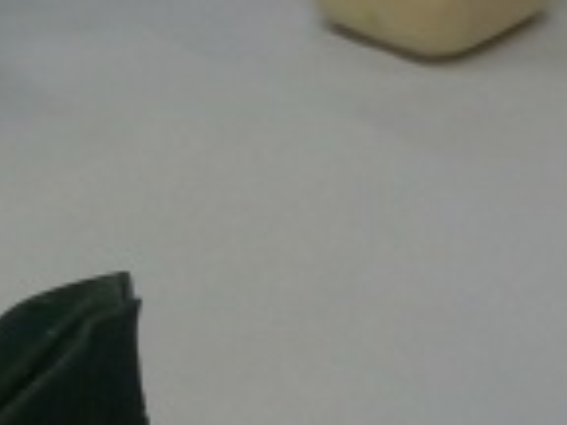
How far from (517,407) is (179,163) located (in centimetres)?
14.8

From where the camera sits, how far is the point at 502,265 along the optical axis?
0.226 metres

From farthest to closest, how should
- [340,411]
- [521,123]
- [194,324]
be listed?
[521,123] → [194,324] → [340,411]

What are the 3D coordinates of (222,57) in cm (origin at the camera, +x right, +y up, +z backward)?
(-2.3, 6.2, -35.5)

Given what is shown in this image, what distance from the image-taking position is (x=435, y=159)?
27.5cm

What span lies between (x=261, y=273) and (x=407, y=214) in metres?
0.047

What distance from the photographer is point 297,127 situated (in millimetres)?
301

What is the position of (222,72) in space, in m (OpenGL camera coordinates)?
(-0.022, 0.054, -0.344)

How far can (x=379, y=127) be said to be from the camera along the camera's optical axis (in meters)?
0.295

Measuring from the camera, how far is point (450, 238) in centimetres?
24.0

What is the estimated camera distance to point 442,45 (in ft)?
1.061

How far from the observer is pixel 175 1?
1.348 ft

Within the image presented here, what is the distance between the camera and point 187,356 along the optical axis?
213 millimetres

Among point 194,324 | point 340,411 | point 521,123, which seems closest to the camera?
point 340,411

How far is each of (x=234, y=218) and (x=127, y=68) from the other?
120 millimetres

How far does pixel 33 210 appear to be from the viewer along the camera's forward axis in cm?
27.6

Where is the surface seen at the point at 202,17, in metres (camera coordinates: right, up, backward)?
(-0.033, 0.085, -0.390)

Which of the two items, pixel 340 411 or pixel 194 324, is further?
pixel 194 324

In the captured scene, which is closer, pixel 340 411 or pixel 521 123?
pixel 340 411

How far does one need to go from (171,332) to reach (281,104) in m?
0.121

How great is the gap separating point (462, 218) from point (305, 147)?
0.066 meters

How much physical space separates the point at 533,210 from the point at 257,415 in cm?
10.5
